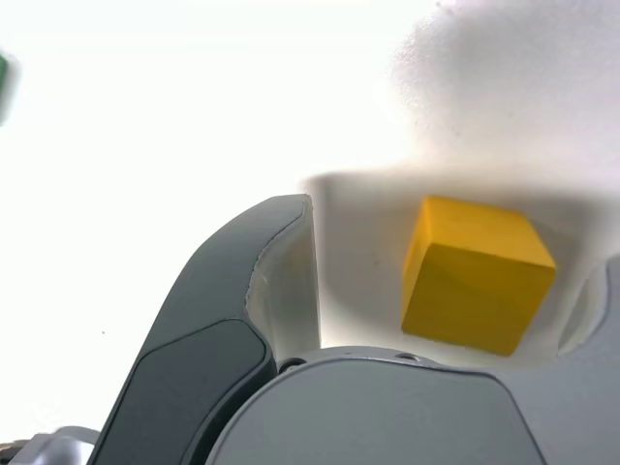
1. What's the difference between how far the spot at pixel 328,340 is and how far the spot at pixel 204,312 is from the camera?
12.7 cm.
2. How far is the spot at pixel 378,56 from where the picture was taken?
13.0 cm.
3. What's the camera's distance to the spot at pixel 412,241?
16.0 cm.
